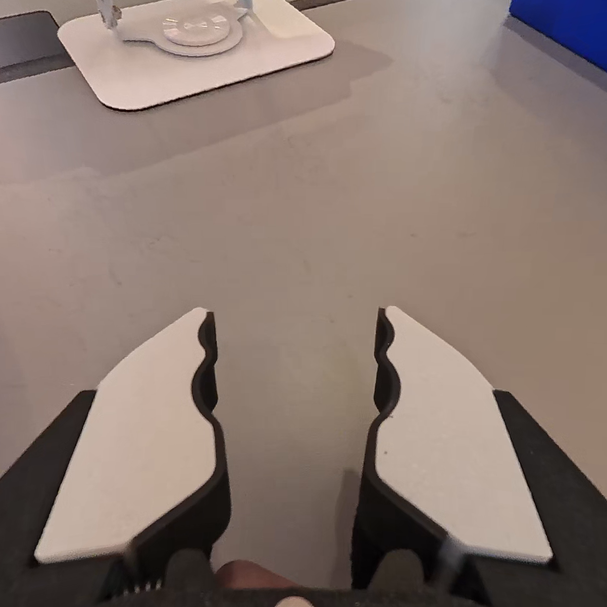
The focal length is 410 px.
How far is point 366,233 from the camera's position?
27.5 cm

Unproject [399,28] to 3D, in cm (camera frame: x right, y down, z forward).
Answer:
(9.7, -27.6, 44.6)

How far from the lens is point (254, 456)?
0.612 feet

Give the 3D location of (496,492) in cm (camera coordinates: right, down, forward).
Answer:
(3.3, 3.2, 6.6)

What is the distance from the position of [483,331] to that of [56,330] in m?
0.239

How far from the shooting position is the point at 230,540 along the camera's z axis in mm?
165

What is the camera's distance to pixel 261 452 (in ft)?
0.616

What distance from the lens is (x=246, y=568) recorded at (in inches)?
6.20

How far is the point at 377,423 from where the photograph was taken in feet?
0.265

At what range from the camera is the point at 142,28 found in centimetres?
40.5

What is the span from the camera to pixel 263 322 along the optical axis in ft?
0.757

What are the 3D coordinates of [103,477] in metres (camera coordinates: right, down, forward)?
(-0.035, 0.031, 0.068)

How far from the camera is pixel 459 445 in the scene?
0.076 meters
